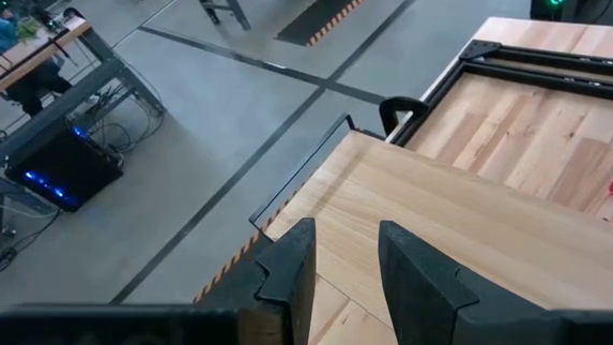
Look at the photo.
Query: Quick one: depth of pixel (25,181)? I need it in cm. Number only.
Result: 236.5
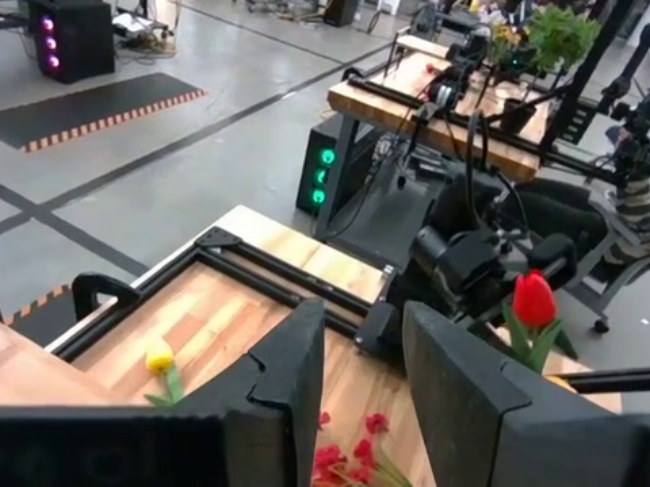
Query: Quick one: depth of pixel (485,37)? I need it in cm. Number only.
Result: 156.7
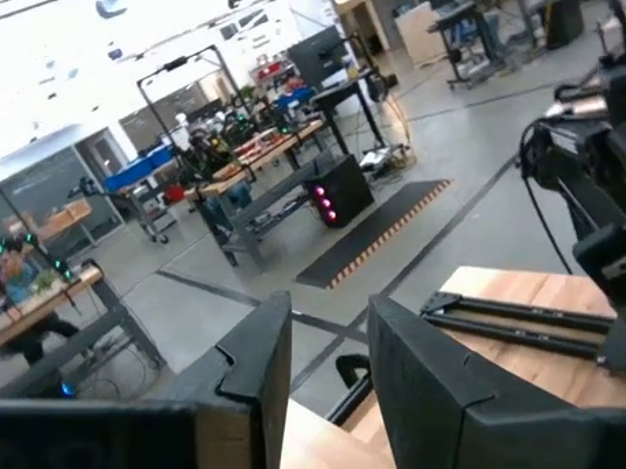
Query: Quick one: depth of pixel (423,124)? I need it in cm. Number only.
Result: 561.8
